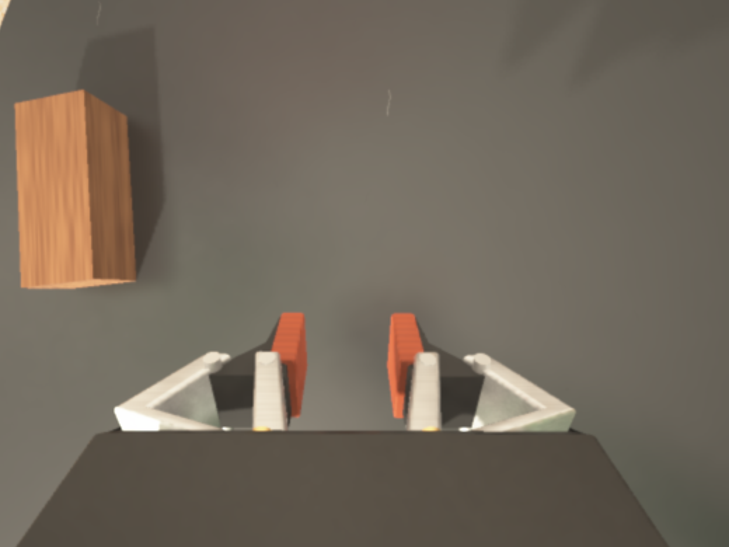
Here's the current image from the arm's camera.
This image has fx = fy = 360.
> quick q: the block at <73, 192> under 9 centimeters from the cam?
no
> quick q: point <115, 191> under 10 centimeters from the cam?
no
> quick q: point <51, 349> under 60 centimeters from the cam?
yes
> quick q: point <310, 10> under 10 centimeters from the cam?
no
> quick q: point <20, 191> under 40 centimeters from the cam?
yes
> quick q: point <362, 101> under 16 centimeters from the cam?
no
